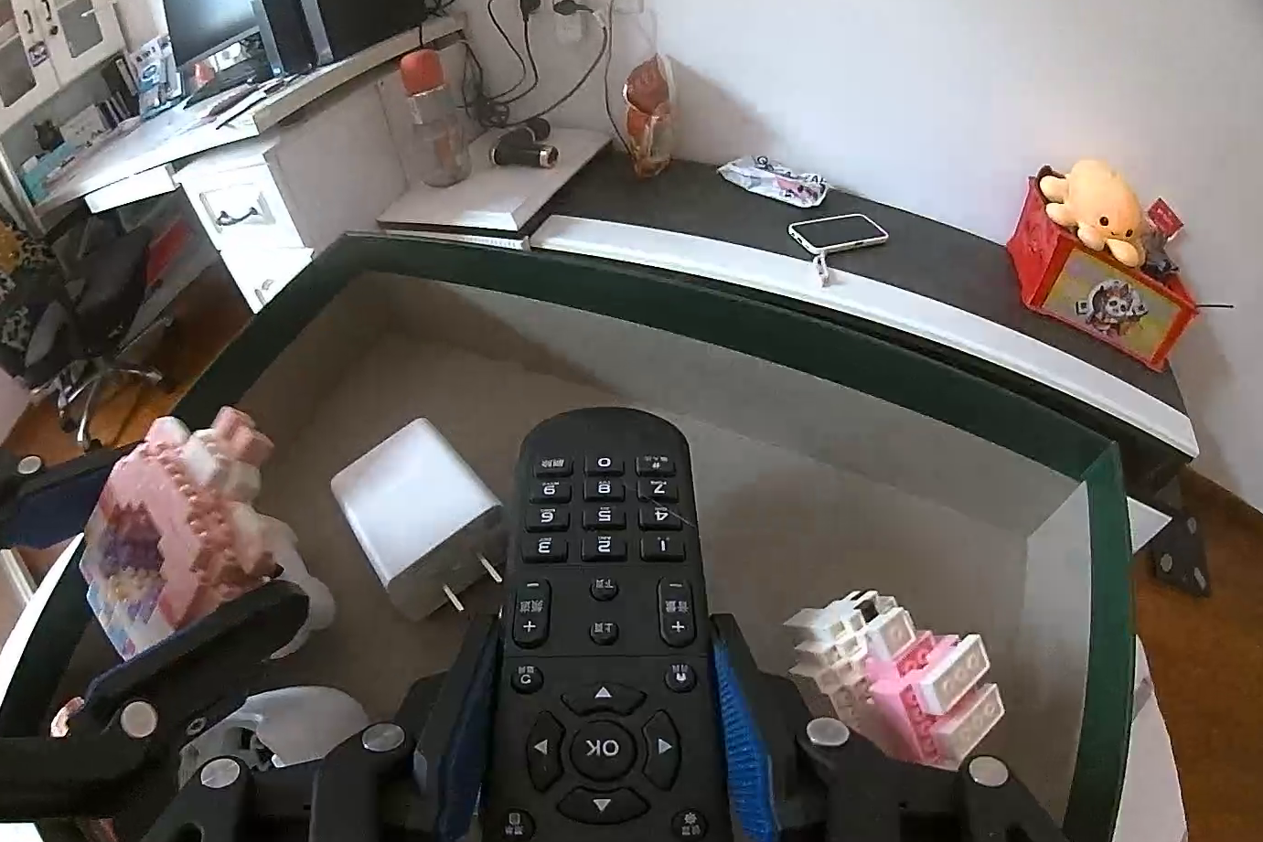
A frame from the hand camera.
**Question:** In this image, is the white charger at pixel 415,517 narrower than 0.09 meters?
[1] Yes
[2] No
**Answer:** 1

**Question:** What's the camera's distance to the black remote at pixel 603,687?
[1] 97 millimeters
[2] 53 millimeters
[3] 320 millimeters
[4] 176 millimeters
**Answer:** 1

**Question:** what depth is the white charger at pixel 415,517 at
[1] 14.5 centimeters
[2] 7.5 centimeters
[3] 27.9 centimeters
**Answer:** 1

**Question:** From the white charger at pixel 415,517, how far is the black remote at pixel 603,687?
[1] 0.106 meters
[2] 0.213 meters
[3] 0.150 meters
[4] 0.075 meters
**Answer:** 4

